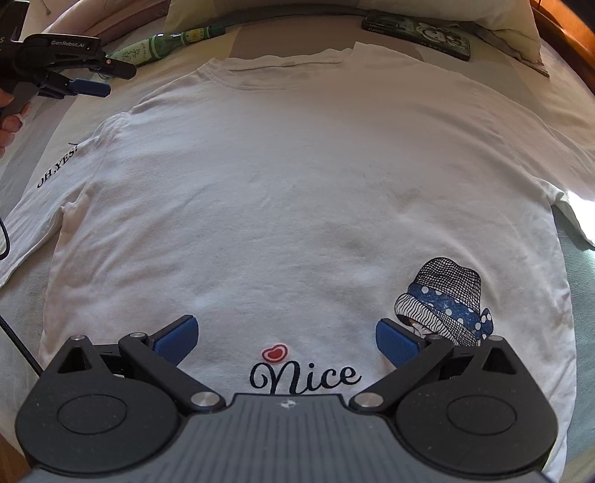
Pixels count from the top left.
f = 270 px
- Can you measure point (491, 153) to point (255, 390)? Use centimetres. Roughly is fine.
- 26 centimetres
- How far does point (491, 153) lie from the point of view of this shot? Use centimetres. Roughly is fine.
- 18 centimetres
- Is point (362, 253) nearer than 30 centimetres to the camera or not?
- Yep
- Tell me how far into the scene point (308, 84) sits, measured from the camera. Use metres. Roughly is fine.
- 0.24 metres
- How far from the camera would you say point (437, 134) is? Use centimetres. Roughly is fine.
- 19 centimetres
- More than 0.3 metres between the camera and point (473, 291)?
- Nope
